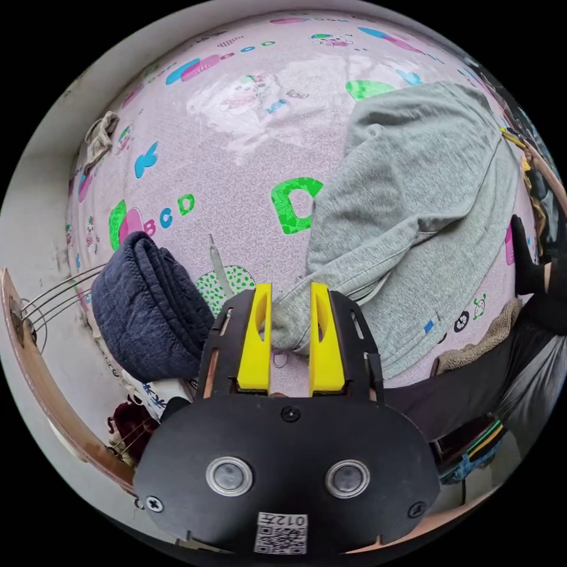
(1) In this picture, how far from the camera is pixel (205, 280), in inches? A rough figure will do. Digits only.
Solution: 10
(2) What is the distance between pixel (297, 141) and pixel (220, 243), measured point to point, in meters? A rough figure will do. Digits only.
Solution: 0.19
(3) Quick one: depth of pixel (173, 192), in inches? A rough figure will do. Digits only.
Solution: 9
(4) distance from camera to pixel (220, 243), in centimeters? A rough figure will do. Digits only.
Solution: 23
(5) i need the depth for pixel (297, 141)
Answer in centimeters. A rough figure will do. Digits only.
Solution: 18
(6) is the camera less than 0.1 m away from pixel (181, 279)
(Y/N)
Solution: N
